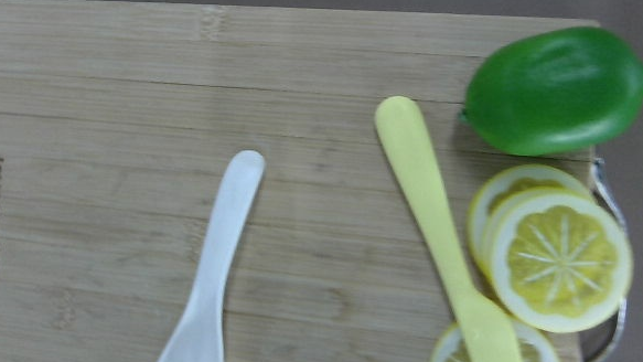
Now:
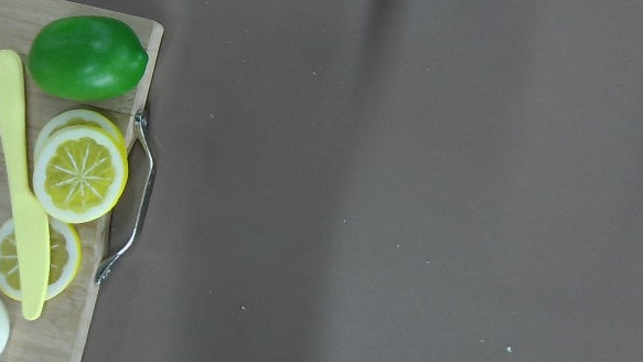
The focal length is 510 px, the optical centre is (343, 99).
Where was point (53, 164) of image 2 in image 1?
[515, 251]
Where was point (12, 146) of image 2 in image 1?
[438, 229]
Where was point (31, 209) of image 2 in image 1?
[489, 317]
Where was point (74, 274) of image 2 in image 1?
out of view
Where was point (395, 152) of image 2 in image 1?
out of view
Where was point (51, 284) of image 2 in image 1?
out of view
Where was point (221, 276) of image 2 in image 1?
out of view
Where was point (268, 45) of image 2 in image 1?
out of view
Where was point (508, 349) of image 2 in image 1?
out of view
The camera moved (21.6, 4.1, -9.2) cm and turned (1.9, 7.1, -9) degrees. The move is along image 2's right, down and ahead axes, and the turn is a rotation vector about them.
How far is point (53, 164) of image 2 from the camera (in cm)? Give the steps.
Same point in image 1: (515, 251)
Lens distortion: small
Without the rotation = (515, 251) rotated by (-1.9, -7.1, 9) degrees = (423, 284)
Parallax in x = 423 - 53 = 370 px
Pixels from centre = 423 - 343 = 80 px
Depth = (focal length * move right - pixels from centre * move ahead) / parallax = (510 * 21.6 - 80 * (-9.2)) / 370 = (11016 - (-736)) / 370 = 11752 / 370 = 31.8 cm
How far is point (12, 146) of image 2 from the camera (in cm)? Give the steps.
Same point in image 1: (438, 229)
Lens distortion: small
Without the rotation = (438, 229) rotated by (-1.9, -7.1, 9) degrees = (352, 254)
Parallax in x = 352 - 12 = 340 px
Pixels from centre = 352 - 343 = 9 px
Depth = (focal length * move right - pixels from centre * move ahead) / parallax = (510 * 21.6 - 9 * (-9.2)) / 340 = (11016 - (-82.8)) / 340 = 11098.8 / 340 = 32.6 cm
